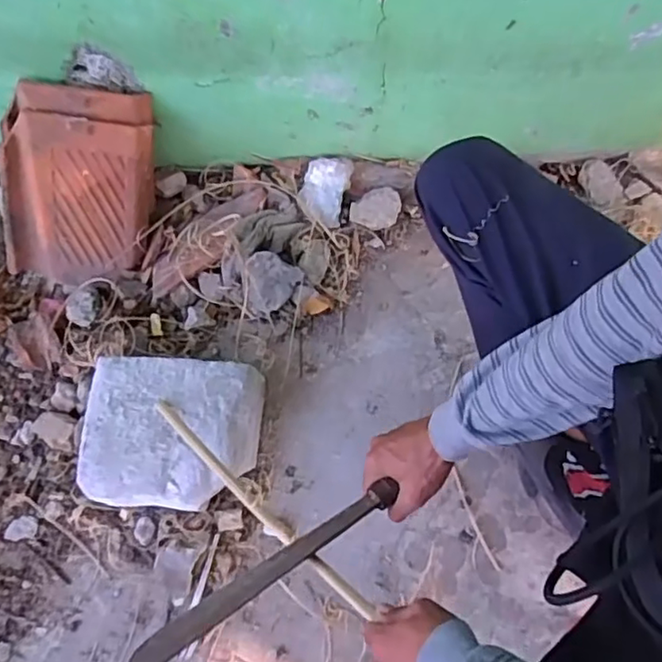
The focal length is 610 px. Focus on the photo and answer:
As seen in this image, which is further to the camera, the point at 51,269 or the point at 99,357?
the point at 51,269

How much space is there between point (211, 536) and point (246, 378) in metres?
0.220

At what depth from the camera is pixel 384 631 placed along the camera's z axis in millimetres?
538

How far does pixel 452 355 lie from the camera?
95.7 centimetres

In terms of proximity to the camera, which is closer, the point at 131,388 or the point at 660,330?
the point at 660,330

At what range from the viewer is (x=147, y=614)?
904mm

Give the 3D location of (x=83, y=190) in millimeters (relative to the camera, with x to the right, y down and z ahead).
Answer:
(-376, -225, 946)

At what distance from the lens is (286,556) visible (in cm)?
65.1

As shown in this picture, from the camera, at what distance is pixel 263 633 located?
88.2cm

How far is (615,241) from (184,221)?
71.1 cm

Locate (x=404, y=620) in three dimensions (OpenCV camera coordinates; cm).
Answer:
(6.3, 23.0, 53.2)

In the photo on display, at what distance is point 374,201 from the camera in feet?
3.257

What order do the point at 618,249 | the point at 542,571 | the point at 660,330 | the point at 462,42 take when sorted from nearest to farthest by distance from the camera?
the point at 660,330
the point at 618,249
the point at 462,42
the point at 542,571

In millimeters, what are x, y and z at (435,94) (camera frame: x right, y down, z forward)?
(157, -356, 861)

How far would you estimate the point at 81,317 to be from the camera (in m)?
1.015

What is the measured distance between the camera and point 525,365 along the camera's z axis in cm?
56.2

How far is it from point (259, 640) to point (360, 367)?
1.286 ft

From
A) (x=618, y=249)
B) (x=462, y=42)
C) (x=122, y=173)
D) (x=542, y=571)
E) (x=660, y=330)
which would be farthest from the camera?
(x=122, y=173)

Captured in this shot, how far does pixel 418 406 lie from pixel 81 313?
21.99 inches

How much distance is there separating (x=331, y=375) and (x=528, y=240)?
1.491 ft

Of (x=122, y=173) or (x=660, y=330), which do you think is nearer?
(x=660, y=330)

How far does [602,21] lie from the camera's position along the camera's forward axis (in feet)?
2.355

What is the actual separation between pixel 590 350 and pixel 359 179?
61.4 centimetres
